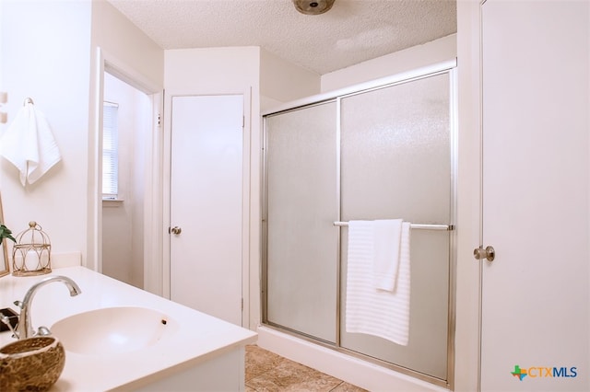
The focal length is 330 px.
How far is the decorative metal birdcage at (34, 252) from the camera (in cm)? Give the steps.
Endpoints: (31, 221), (31, 275)
True size: about 25.4 cm
Size in the image = 275 - 221 = 54 px
Depth = focal length * true size / size in the image = 330 * 25.4 / 54 = 155.2 cm
